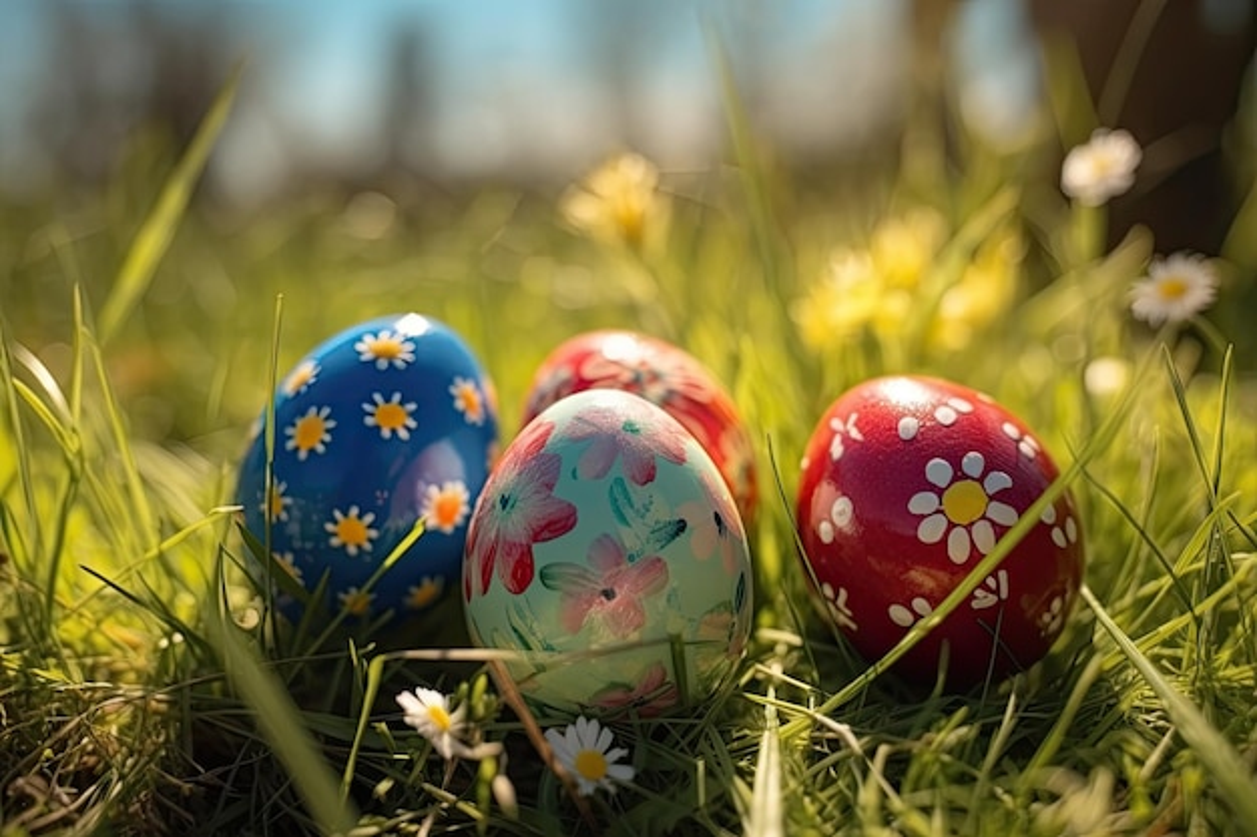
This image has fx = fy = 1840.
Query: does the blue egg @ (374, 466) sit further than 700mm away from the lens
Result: No
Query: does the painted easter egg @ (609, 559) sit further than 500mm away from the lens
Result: No
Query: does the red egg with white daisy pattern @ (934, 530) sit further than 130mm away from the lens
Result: Yes
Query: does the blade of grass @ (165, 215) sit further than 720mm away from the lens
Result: No
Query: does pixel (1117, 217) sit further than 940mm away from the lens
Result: No
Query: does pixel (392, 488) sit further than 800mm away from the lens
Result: No
